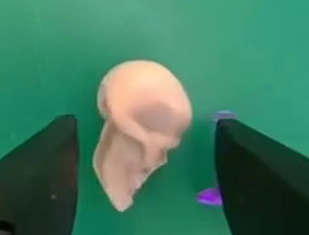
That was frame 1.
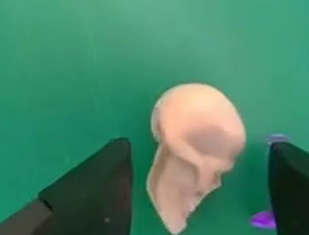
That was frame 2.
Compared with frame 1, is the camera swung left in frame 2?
Yes
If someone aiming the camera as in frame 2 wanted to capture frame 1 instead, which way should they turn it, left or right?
Right
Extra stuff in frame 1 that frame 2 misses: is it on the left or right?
Right
